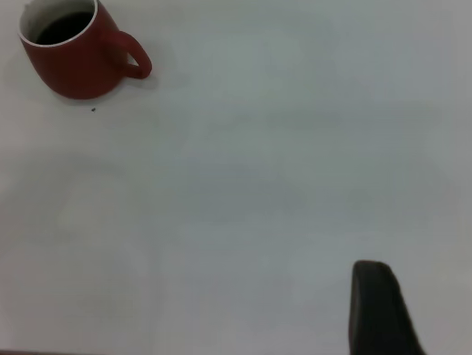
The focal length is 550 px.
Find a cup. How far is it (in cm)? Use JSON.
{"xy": [82, 65], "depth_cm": 54.6}
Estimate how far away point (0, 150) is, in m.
0.567
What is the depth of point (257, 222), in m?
0.507
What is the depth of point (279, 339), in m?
0.454
